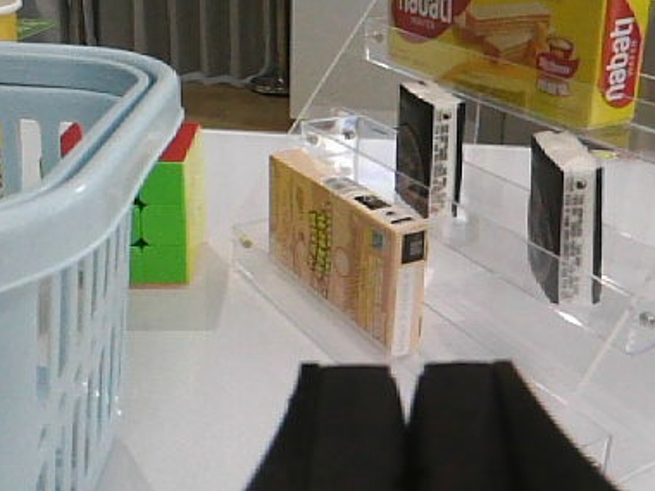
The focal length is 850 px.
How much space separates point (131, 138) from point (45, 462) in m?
0.114

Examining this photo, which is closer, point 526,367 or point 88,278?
point 88,278

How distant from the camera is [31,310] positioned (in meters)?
0.246

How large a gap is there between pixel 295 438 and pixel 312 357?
0.419 metres

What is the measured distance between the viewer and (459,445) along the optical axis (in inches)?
3.79

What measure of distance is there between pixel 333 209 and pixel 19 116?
194mm

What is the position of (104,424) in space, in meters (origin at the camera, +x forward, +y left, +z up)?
(0.399, 0.100, -0.080)

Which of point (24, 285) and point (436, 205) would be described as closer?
point (24, 285)

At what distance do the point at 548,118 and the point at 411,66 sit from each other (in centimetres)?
12.8

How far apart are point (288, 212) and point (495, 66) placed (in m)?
0.174

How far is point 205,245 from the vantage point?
0.645m

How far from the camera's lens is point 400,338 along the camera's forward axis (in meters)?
0.500

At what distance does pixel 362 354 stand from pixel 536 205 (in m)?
0.152

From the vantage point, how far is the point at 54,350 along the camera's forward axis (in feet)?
0.915

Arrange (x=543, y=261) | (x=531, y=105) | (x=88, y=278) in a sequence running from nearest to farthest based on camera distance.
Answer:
1. (x=88, y=278)
2. (x=543, y=261)
3. (x=531, y=105)

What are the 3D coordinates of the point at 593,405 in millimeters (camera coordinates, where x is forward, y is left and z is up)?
(471, -149, -89)

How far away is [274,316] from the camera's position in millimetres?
555

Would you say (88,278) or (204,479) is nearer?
(88,278)

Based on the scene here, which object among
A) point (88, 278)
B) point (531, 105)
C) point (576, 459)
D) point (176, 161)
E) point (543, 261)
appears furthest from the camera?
point (176, 161)

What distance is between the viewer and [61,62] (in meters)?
0.398

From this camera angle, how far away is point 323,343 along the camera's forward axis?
52.4cm

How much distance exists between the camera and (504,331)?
0.540 meters

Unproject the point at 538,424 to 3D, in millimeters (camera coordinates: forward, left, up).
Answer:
(96, -24, -20)
